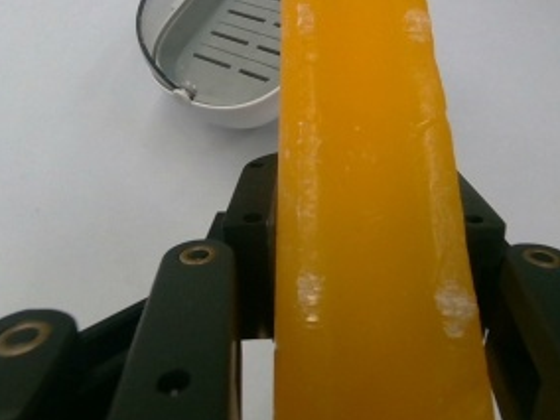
- Less than 17 cm between the lens and the point at x=340, y=36? Return a boolean.
- true
- Less than 29 cm between the lens and the white oval soap dish at x=213, y=52? Return a boolean.
- true
- Less than 10 cm between the lens and the point at x=121, y=91? Return a boolean.
- false
- Less than 5 cm between the lens and the point at x=450, y=389? Return a boolean.
- false
- Less than 4 cm between the lens and the point at x=470, y=330? Return a boolean.
- false
- Less than 4 cm between the lens and the point at x=269, y=219? Return a boolean.
- false
- Where along the depth axis is the point at x=507, y=152, counting from the camera? In cm, please.
- 23.2 cm
- i need the depth for the point at x=113, y=271
In cm, please.
- 22.7 cm
